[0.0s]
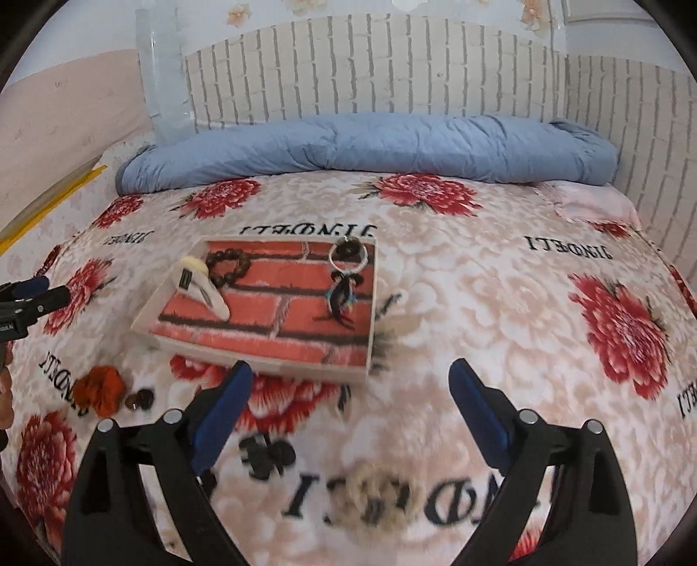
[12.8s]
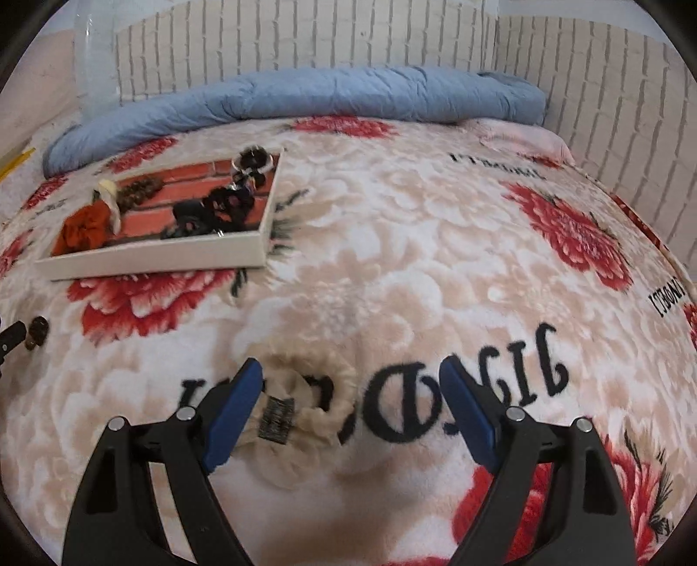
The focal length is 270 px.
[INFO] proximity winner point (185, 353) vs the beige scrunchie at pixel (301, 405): The beige scrunchie at pixel (301, 405)
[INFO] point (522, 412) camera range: 6.8cm
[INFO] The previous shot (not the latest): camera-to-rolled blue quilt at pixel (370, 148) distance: 71.1cm
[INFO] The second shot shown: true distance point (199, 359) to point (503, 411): 17.4cm
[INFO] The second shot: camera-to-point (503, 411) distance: 7.1cm
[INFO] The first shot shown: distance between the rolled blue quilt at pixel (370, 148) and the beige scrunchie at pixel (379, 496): 78.9cm
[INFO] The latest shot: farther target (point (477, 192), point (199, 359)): Point (477, 192)
